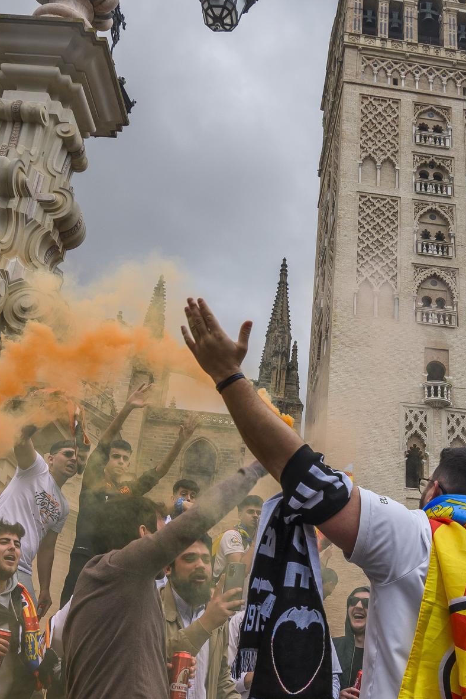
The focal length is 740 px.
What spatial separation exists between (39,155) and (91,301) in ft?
3.15

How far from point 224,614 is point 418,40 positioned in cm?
3102

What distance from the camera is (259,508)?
4.68 metres

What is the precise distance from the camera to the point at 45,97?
14.8 ft

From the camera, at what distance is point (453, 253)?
1018 inches

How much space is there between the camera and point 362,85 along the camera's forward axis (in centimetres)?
2792

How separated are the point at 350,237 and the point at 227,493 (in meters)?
23.8

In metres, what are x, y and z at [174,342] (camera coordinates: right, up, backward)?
(-0.30, 0.04, -3.81)

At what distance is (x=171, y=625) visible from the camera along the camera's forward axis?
340 cm

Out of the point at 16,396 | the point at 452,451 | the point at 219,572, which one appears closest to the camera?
the point at 452,451

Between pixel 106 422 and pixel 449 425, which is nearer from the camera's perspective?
pixel 106 422

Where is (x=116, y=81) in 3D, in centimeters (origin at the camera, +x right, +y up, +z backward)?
(-77, 177, -481)

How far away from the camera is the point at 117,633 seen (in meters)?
2.24

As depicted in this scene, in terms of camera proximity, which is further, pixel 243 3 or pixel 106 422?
pixel 106 422

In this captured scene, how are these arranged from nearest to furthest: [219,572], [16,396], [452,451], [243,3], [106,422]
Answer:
[452,451]
[16,396]
[219,572]
[243,3]
[106,422]

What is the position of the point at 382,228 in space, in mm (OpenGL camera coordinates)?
(5239, 4238, -25866)

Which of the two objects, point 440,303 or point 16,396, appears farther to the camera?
point 440,303

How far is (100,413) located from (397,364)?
1239 centimetres

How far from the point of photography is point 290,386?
33.5 meters

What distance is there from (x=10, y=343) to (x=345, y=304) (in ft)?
69.8

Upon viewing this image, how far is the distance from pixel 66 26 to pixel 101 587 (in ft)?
11.4

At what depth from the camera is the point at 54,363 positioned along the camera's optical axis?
3.72m

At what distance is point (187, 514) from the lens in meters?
2.20
